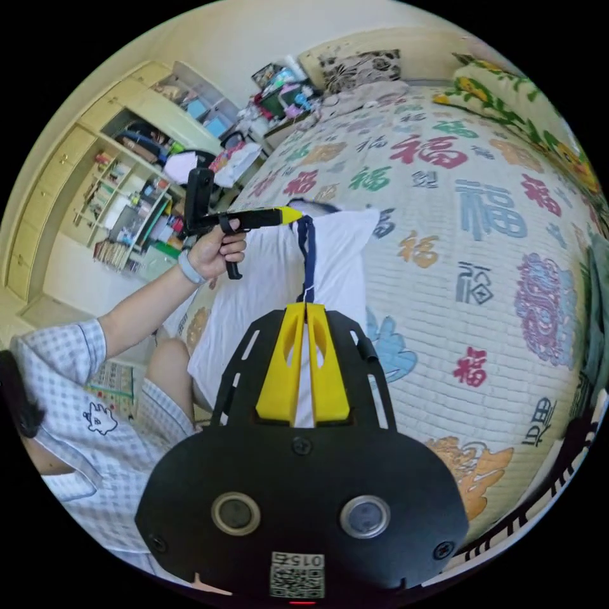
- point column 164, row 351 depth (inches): 18.8
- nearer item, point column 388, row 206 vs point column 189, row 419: point column 388, row 206
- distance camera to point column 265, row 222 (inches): 9.8
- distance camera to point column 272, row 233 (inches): 17.4
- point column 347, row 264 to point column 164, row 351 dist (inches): 24.0
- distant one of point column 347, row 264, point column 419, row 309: point column 347, row 264
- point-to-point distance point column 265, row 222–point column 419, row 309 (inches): 9.9
